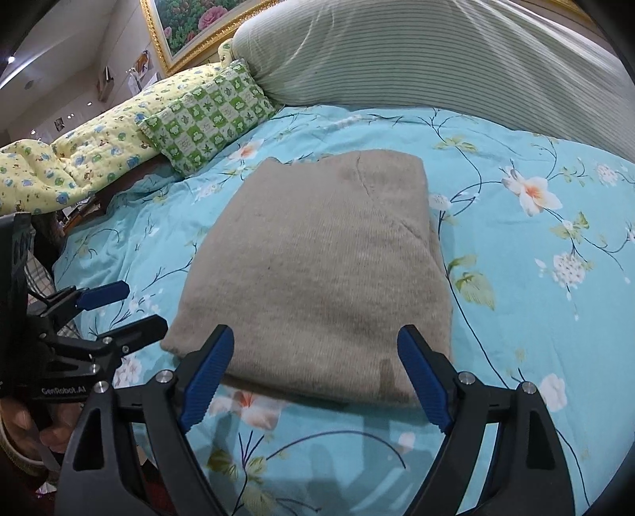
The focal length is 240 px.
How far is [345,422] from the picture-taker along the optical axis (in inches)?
5.39

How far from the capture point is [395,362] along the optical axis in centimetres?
12.8

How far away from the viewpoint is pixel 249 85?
51.2 cm

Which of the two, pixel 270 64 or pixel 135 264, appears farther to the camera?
pixel 270 64

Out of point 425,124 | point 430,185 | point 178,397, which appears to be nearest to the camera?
point 178,397

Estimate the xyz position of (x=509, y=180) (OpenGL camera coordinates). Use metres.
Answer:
(0.284, 0.123, -0.256)

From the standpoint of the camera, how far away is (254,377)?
149 millimetres

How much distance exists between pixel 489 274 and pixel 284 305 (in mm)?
184

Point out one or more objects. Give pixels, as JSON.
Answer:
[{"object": "duvet", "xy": [535, 246]}]

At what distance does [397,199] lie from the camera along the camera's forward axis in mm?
206

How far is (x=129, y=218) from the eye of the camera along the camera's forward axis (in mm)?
425

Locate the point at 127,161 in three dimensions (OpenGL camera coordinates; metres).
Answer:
(-0.439, 0.240, -0.404)

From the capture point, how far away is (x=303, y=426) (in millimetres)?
140

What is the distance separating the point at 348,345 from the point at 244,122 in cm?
60.6

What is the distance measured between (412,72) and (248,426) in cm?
61.1

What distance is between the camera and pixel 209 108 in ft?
1.560

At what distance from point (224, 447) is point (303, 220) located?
0.192m
